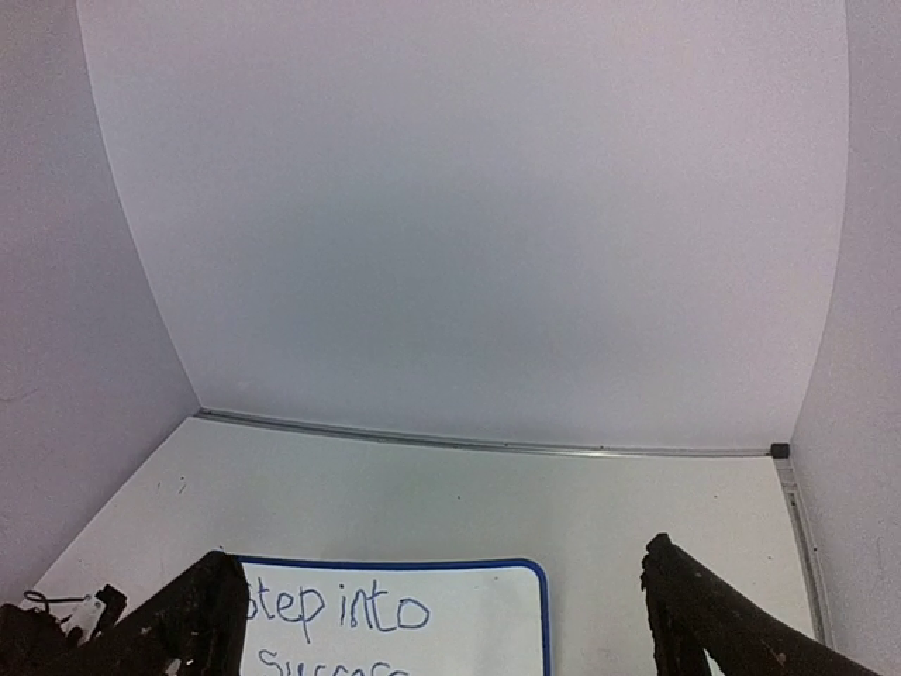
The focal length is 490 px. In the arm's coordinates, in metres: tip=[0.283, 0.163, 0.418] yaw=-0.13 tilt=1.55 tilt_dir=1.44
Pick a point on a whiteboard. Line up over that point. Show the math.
Whiteboard: at (324, 618)
Where the gripper would land: below the picture
Error right in the picture ≈ -0.142 m
Error up in the picture ≈ 0.146 m
Picture right, in the arm's axes = (cos(yaw), sin(yaw)) = (cos(-0.13), sin(-0.13)) = (0.992, -0.130)
Picture up, in the arm's axes = (-sin(yaw), cos(yaw)) = (0.130, 0.992)
Move = error right × picture right + error up × picture up = -0.142 × (0.992, -0.130) + 0.146 × (0.130, 0.992) = (-0.122, 0.163) m
Target = tip + move = (0.283, 0.163) + (-0.122, 0.163) = (0.161, 0.326) m
Length of the move = √((-0.122)² + 0.163²) = 0.204 m
Lined up to begin with (within 0.02 m)? 0.204 ≥ 0.02, so no
